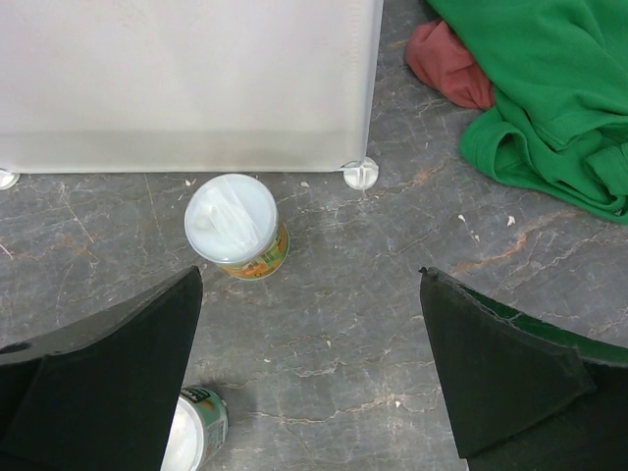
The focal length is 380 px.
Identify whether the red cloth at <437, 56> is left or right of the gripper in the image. Right.
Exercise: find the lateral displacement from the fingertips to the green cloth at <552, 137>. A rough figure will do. 0.21 meters right.
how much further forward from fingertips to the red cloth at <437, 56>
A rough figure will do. 0.30 meters.
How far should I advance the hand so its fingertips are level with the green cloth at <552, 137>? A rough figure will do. 0.20 meters.
